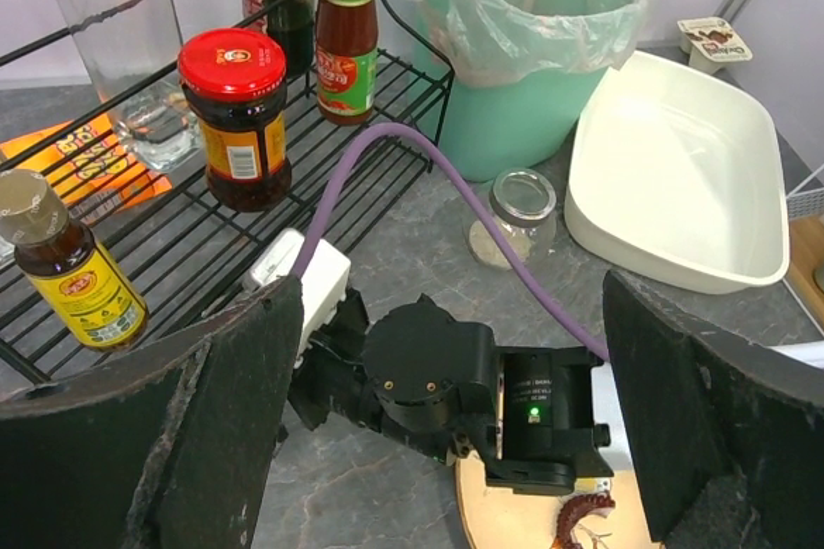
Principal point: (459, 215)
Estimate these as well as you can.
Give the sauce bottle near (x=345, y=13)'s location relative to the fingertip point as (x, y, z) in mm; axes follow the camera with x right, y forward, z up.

[-87, 281, 177]

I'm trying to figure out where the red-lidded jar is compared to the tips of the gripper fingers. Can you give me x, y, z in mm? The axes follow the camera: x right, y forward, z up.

[-144, 202, 115]

